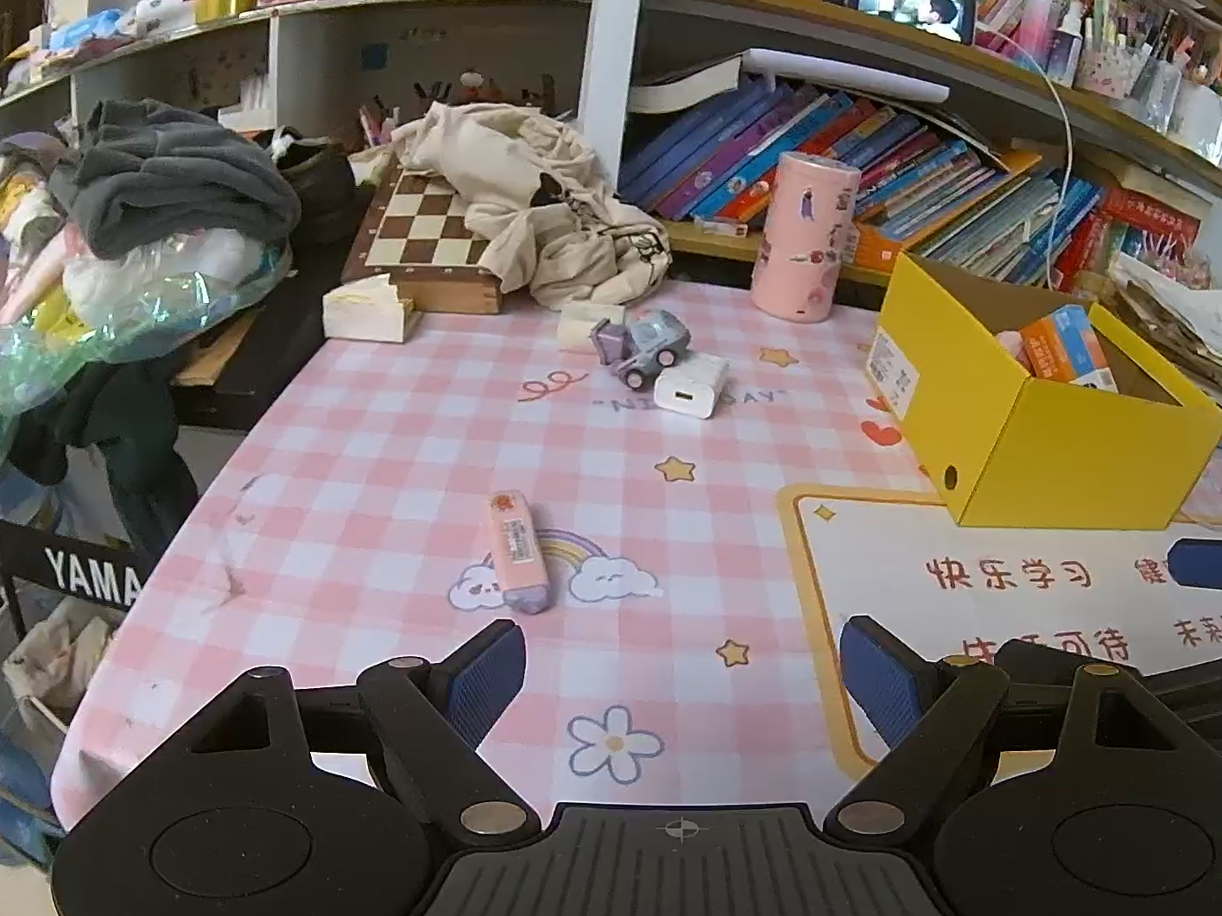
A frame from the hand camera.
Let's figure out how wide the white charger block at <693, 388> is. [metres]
Probably around 0.046 metres.
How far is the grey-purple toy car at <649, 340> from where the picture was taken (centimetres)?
Around 46.2 centimetres.
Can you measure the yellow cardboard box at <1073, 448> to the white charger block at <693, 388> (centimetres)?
approx 27.2 centimetres
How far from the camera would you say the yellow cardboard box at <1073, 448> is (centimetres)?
I'd estimate 37.9 centimetres.
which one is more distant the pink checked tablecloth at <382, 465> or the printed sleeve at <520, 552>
I'd go with the pink checked tablecloth.
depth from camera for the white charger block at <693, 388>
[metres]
It's roughly 0.459 metres from the lens.
